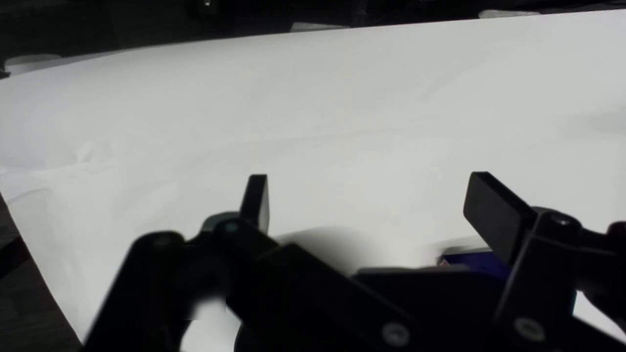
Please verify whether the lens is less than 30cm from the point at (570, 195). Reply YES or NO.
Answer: NO
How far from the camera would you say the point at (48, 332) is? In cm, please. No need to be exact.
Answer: ~137cm
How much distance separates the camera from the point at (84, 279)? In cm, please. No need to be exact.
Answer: ~45cm
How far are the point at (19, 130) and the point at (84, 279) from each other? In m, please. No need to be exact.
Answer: ~0.19m
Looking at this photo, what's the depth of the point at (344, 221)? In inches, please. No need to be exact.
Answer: ~18in
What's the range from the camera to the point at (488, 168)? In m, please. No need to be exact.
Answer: ~0.46m
